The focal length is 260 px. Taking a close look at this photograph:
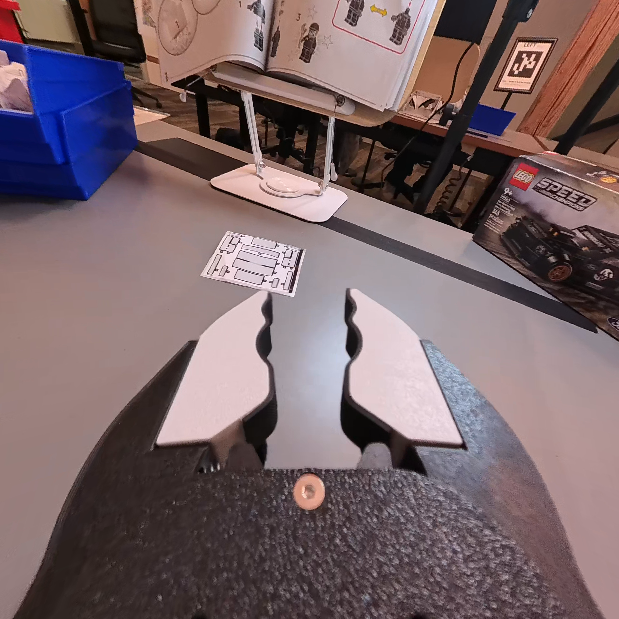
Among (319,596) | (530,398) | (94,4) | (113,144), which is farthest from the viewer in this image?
(94,4)

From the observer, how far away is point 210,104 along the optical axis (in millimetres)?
4121

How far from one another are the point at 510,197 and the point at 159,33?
1.799 ft

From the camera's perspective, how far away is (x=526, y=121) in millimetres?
1851

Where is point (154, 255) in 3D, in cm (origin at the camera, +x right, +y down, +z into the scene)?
(-18.1, -6.3, 30.3)

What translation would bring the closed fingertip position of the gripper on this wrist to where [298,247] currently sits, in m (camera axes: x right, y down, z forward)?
(-0.015, -0.077, 0.213)

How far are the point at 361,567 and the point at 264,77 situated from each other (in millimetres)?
465

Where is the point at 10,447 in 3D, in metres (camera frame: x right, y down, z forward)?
(-0.181, 0.083, 0.157)

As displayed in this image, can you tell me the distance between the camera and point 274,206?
432mm

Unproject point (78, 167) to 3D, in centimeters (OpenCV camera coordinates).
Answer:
(-29.5, -18.1, 33.1)

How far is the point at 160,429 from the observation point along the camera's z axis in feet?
0.21

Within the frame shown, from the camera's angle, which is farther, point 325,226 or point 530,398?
point 325,226

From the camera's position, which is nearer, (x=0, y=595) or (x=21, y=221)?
(x=0, y=595)

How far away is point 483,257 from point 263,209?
1.246 feet

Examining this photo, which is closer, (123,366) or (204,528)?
(204,528)

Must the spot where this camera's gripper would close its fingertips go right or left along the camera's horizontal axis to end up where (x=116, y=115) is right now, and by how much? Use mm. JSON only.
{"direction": "left", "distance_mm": 315}

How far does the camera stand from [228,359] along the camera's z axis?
0.09 m

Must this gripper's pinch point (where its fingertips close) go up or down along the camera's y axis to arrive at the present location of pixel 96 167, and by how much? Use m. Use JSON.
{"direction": "up", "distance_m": 0.198}

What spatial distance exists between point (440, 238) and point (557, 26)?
15.461 feet

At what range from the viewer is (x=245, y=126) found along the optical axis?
2.18 meters

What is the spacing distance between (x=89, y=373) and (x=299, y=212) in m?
0.35

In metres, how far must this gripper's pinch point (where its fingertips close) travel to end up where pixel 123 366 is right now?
0.17

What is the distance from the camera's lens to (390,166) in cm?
326.3

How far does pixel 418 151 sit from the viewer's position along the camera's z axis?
140.3 cm

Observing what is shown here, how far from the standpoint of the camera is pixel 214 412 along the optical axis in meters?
0.07

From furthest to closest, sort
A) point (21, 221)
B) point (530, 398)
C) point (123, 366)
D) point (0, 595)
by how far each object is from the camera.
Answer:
1. point (21, 221)
2. point (530, 398)
3. point (123, 366)
4. point (0, 595)

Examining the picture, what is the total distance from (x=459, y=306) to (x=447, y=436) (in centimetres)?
31.6
